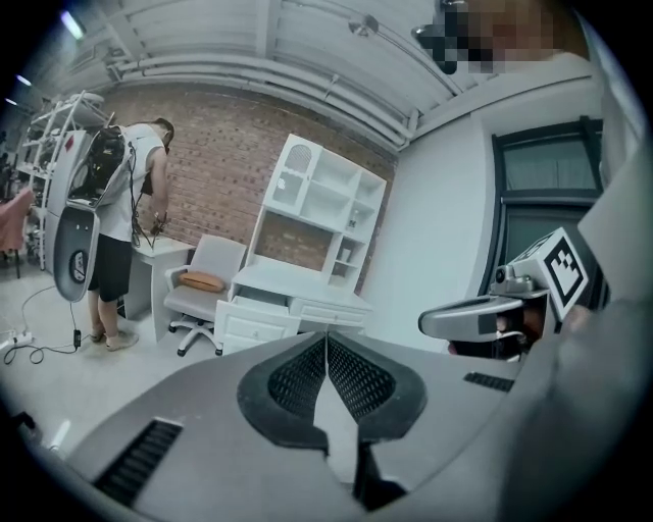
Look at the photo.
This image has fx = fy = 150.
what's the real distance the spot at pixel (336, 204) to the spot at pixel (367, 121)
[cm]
roughly 98.5 cm
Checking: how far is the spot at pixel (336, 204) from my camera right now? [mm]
About 1520 mm from the camera.
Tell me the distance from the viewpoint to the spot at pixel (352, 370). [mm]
It's 73 mm away.
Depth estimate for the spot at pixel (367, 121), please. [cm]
The camera is 127.7 cm from the spot at pixel (367, 121).
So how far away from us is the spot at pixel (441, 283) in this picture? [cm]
Its depth is about 97.9 cm.
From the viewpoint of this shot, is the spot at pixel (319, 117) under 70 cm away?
nope
